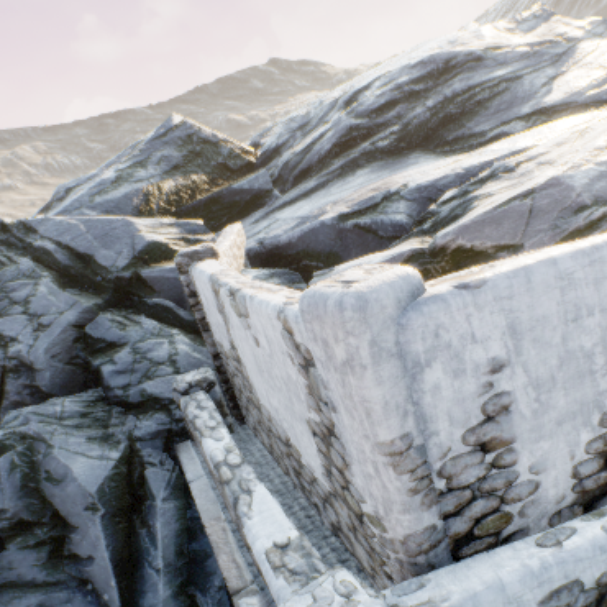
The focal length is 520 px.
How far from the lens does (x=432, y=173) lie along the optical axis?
12816 millimetres

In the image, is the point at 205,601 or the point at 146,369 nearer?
the point at 205,601

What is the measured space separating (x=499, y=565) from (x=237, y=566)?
11.2ft

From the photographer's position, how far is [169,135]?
61.2 ft

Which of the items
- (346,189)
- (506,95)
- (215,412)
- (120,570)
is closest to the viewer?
(215,412)

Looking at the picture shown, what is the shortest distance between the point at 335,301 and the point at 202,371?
6443mm

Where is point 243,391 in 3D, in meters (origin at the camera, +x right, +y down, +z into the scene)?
(-0.92, 1.42, 8.36)

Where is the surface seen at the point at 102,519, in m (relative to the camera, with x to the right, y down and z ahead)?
(-3.39, 3.70, 9.00)

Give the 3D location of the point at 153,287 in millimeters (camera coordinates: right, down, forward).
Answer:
(-3129, -282, 11560)

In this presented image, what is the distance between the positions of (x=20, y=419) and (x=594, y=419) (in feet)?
31.5

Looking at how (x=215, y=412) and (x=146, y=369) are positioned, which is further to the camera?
(x=146, y=369)

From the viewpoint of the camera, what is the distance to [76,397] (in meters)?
10.2

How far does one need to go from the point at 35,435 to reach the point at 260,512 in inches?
238

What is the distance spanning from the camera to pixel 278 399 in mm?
6056

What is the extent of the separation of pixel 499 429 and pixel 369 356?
126 cm

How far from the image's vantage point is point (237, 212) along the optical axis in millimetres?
17663

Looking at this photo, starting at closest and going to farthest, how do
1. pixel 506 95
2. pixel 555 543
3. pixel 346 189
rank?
1. pixel 555 543
2. pixel 346 189
3. pixel 506 95

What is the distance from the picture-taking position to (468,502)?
384 cm

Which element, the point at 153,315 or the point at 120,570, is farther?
the point at 153,315

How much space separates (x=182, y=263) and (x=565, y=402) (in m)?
6.56

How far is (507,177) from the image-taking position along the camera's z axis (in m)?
9.36

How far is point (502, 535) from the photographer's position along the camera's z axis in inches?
156

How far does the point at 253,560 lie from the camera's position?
19.0 feet
